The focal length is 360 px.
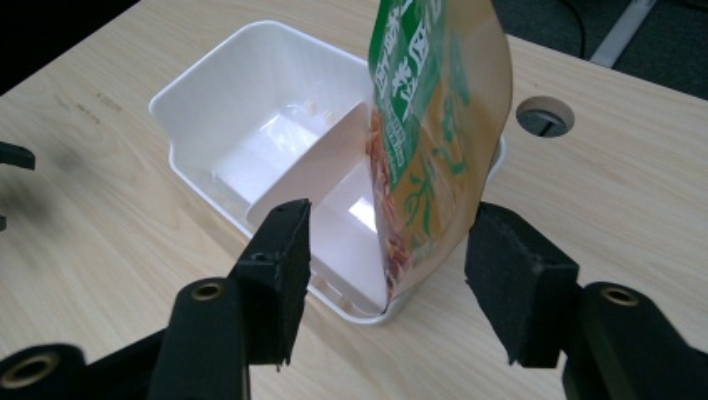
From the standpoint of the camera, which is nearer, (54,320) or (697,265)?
(697,265)

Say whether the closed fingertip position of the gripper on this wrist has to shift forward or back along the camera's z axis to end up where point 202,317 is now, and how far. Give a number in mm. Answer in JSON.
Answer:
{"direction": "back", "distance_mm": 52}

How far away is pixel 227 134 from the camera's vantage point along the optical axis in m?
0.34

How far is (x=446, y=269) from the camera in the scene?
0.896 feet

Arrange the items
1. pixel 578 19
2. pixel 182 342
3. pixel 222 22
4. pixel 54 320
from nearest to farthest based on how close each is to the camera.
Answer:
pixel 182 342, pixel 54 320, pixel 222 22, pixel 578 19

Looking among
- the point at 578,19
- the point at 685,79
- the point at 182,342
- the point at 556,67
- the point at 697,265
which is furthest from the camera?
the point at 578,19

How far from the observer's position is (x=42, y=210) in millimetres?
356

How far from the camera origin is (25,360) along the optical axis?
2.16 inches

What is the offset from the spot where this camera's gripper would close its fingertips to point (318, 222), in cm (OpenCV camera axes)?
(-3.8, 1.2, 19.0)

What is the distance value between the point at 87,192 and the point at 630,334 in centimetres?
43.2

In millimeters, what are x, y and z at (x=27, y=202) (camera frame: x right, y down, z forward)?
(-329, 3, 364)

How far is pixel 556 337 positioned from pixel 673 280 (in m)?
0.25

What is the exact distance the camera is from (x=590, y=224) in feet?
0.90

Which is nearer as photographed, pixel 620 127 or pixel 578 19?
pixel 620 127

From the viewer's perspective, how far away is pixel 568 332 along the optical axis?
0.07 meters

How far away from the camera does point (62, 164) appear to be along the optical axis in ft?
1.25

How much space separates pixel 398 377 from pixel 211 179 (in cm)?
23.0

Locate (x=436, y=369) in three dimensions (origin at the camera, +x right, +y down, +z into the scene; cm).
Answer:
(5.5, 11.3, 24.1)

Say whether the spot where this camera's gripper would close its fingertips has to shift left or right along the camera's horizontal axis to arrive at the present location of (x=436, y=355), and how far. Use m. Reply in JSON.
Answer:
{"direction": "right", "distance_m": 0.048}

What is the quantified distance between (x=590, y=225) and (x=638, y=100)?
0.454 feet

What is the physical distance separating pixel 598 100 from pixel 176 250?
15.67 inches

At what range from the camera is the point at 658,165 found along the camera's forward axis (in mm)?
288

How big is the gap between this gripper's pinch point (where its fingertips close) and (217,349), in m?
0.07

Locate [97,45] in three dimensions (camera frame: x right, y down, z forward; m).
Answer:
(-0.337, -0.203, 0.474)

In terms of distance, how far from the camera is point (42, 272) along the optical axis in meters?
0.32

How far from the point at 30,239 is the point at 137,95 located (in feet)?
0.60
